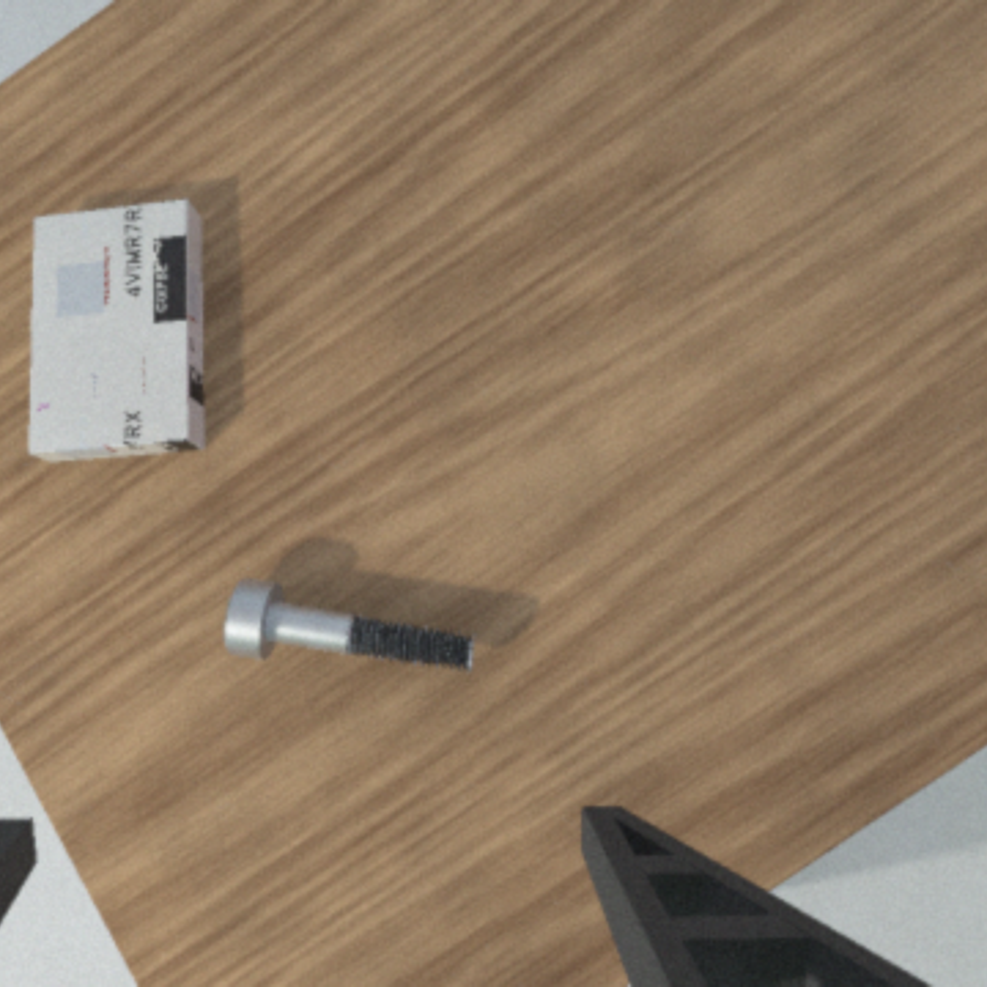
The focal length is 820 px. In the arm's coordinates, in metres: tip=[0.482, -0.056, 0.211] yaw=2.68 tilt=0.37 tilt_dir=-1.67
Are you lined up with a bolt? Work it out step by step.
Bolt: at (335, 631)
Spot straight below the gripper: (448, 679)
Offset right in the image: about -0.051 m
Offset up in the image: about 0.024 m
Image right, in the arm's axes = (cos(yaw), sin(yaw)) = (cos(2.68), sin(2.68)) = (-0.895, 0.445)
Image up, in the arm's axes = (-sin(yaw), cos(yaw)) = (-0.445, -0.895)
Move = offset right * image right + offset up * image up = -0.051 * (-0.895, 0.445) + 0.024 * (-0.445, -0.895) = (0.035, -0.044) m
Goal = tip + move = (0.482, -0.056) + (0.035, -0.044) = (0.517, -0.100) m
Length of the move = sqrt(0.035^2 + (-0.044)^2) = 0.056 m
Lined up (within 0.02 m)? 0.056 >= 0.02, so no
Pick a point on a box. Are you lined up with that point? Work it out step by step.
Box: at (116, 333)
Spot straight below the gripper: (448, 679)
Offset right in the image: about -0.168 m
Offset up in the image: about 0.181 m
Image right, in the arm's axes = (cos(yaw), sin(yaw)) = (cos(2.68), sin(2.68)) = (-0.895, 0.445)
Image up, in the arm's axes = (-sin(yaw), cos(yaw)) = (-0.445, -0.895)
Move = offset right * image right + offset up * image up = -0.168 * (-0.895, 0.445) + 0.181 * (-0.445, -0.895) = (0.070, -0.237) m
Goal = tip + move = (0.482, -0.056) + (0.070, -0.237) = (0.552, -0.293) m
Length of the move = sqrt(0.070^2 + (-0.237)^2) = 0.247 m
Lined up (within 0.02 m)? 0.247 >= 0.02, so no
